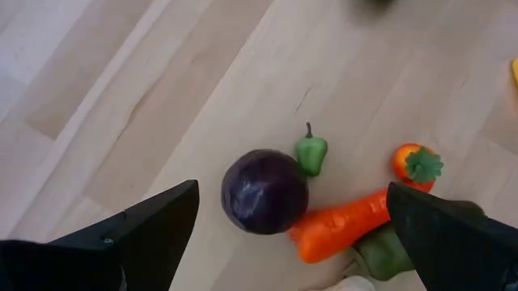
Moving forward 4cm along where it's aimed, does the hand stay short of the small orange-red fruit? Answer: Yep.
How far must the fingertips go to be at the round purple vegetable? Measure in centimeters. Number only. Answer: 8.2
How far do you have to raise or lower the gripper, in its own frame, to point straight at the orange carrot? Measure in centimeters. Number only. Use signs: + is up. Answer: -7.6
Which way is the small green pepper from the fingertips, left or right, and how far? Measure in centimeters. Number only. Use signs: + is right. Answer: 3.2
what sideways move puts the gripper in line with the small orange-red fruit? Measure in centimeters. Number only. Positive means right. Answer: 12.2
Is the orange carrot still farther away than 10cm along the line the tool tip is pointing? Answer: Nope.
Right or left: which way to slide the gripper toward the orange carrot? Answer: right
